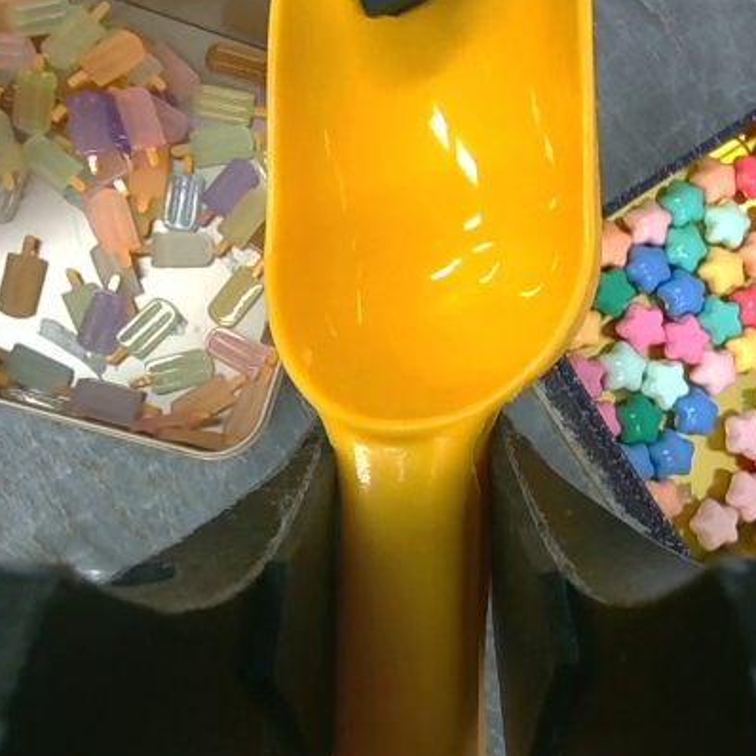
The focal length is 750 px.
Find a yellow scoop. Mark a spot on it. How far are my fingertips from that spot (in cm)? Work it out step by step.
Where the fingertips would meet: at (418, 433), depth ≈ 14.9 cm
Yellow scoop: at (432, 213), depth ≈ 13.8 cm
Forward = object depth - fingertip depth = 13.8 - 14.9 = -1.1 cm
Right of the fingertips ≈ 0.3 cm
Down from the fingertips ≈ -4.2 cm
Distance = √(forward² + right² + down²) = √((-1.1)² + 0.3² + (-4.2)²) = 4.4 cm
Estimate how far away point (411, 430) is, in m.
0.118
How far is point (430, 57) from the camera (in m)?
0.138
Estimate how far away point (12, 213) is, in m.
0.317
